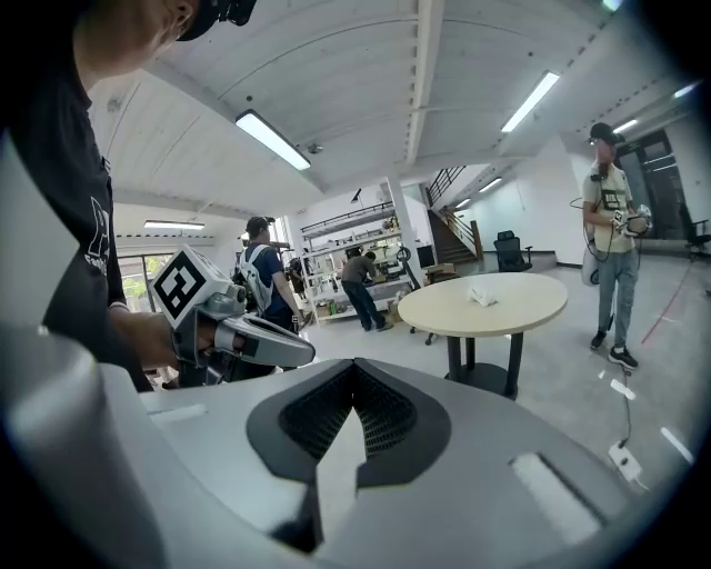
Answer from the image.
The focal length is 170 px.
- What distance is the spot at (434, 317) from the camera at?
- 0.8 metres, roughly.
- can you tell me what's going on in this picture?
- a gripper is holding a thin white piece in a bright workshop, with a few people standing around, a round table and some shelves behind.
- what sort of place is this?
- it's a big indoor workspace with white walls, a pale floor and long ceiling lights.
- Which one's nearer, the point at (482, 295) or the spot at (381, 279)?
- The point at (482, 295) is closer.
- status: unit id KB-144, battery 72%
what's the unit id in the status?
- the unit id is KB-144.
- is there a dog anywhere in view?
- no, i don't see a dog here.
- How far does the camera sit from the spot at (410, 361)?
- Its depth is about 1.6 metres.
